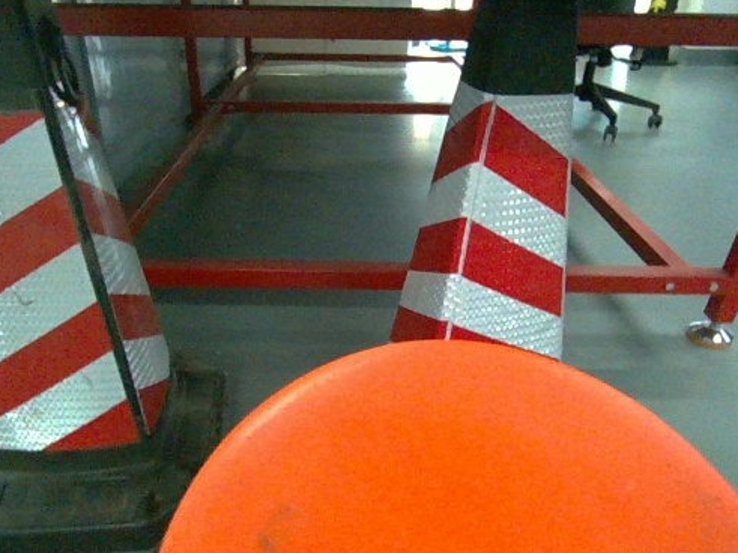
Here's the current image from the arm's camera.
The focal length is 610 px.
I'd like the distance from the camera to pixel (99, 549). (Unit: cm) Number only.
70.0
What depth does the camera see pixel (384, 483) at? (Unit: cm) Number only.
7.5
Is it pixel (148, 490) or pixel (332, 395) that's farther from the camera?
pixel (148, 490)
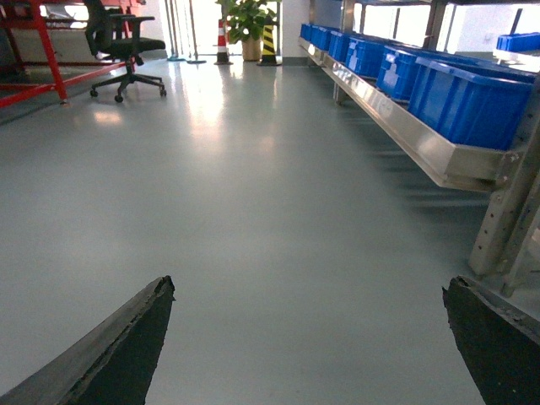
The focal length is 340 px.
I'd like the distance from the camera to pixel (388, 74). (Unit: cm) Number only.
133.6
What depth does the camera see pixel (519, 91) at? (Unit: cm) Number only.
75.7
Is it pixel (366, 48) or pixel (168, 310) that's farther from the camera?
pixel (366, 48)
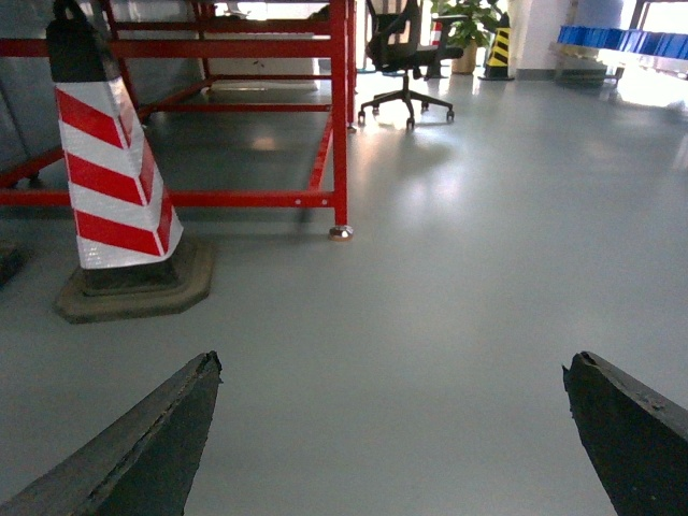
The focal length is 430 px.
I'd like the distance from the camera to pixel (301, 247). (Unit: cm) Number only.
134.8
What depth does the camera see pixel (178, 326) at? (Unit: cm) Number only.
101.9
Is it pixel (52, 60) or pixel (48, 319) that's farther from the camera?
pixel (48, 319)
